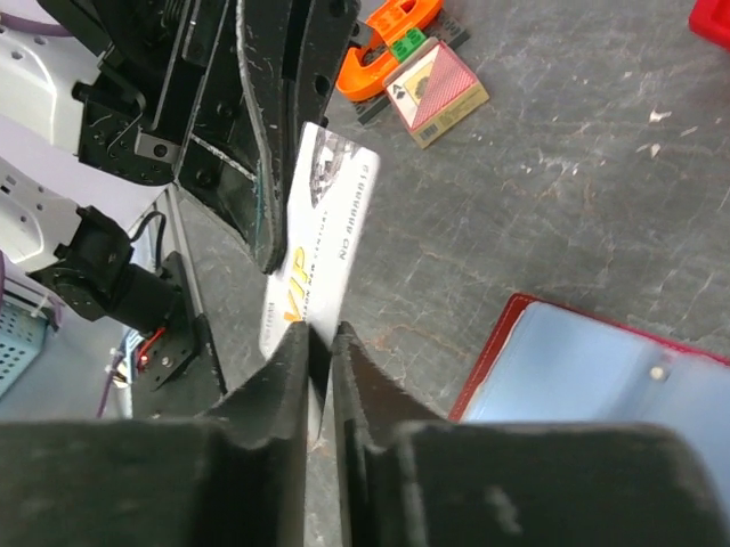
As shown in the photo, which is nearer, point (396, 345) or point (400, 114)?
point (396, 345)

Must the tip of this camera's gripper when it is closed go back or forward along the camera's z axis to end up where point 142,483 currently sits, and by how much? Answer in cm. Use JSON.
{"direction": "back", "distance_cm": 11.8}

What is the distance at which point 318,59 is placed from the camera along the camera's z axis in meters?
0.195

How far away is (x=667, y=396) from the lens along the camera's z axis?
222 millimetres

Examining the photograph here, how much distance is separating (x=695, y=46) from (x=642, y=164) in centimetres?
8.7

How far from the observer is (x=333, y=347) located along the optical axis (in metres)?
0.128

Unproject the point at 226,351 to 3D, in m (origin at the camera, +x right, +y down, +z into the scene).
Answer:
(-0.128, 0.072, 0.443)

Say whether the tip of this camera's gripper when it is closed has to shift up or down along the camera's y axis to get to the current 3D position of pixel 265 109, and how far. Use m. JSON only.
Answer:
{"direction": "up", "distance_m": 0.077}

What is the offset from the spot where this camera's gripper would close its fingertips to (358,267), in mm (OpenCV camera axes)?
(7, -22, 241)

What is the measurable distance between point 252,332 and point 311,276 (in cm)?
30.8

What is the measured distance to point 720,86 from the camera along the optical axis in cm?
28.5

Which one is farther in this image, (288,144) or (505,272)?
(505,272)

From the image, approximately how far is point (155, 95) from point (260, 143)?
14.4 centimetres

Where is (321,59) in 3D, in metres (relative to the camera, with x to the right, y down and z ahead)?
(-0.018, -0.085, 0.196)

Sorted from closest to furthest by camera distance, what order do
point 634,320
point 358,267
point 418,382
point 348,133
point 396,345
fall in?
point 634,320
point 418,382
point 396,345
point 358,267
point 348,133

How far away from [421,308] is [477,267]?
4.5 centimetres

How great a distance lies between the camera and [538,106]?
36.2 cm

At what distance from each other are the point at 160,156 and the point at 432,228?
20.6 cm

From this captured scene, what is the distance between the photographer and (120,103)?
0.287m

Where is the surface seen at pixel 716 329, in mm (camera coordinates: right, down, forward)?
(153, 25, 226)

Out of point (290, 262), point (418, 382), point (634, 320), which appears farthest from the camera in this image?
point (418, 382)

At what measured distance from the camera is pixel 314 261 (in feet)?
0.463

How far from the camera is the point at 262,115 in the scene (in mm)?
175

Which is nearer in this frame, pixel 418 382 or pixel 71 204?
pixel 418 382

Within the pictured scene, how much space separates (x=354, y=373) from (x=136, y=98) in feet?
0.837

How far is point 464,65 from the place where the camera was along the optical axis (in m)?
0.406

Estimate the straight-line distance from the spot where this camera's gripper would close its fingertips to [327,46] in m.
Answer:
0.119
